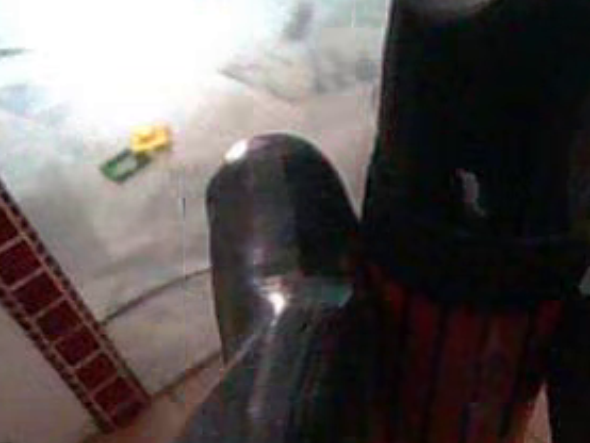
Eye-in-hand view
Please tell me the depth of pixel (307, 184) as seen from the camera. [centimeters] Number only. 9.9
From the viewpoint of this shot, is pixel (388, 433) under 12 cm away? yep
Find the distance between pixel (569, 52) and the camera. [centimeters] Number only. 6.2
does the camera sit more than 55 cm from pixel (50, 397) yep
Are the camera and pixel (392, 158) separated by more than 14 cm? nope
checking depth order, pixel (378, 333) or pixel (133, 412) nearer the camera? pixel (378, 333)
